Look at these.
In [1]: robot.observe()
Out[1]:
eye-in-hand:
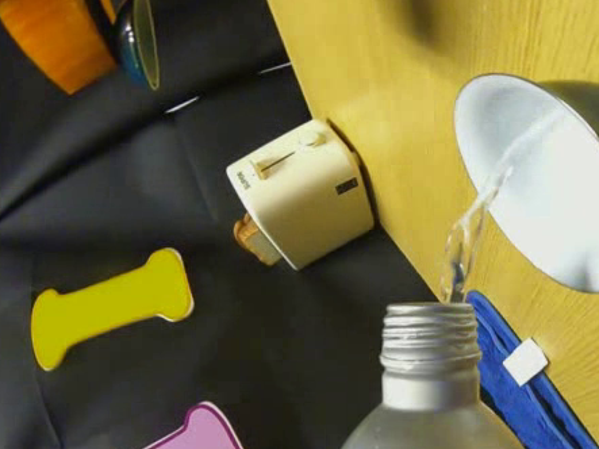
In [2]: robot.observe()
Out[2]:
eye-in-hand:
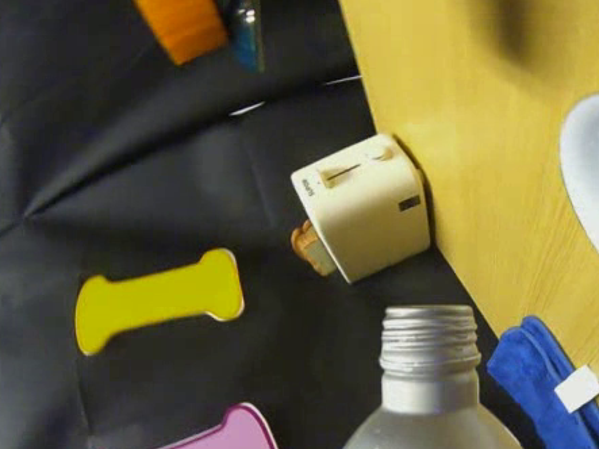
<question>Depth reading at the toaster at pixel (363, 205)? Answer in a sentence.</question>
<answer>Its depth is about 55.1 cm.</answer>
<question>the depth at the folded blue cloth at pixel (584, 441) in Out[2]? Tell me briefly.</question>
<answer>About 25.7 cm from the camera.</answer>
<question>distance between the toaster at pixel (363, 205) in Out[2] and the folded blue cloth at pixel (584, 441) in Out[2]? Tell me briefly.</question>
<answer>Best guess: 39.7 cm.</answer>
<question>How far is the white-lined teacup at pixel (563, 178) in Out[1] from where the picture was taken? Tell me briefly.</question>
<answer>Maybe 11.3 cm.</answer>
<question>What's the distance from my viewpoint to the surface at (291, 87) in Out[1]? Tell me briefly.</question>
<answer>About 90.2 cm from the camera.</answer>
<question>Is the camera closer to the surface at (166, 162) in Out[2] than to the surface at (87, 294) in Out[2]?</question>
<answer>no</answer>
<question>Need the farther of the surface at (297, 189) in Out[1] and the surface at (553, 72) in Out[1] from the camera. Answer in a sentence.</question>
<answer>I think the surface at (297, 189) in Out[1].</answer>
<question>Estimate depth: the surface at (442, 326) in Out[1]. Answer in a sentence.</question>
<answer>I'd estimate 9.6 cm.</answer>
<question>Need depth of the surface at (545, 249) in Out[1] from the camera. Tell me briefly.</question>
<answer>12.8 cm.</answer>
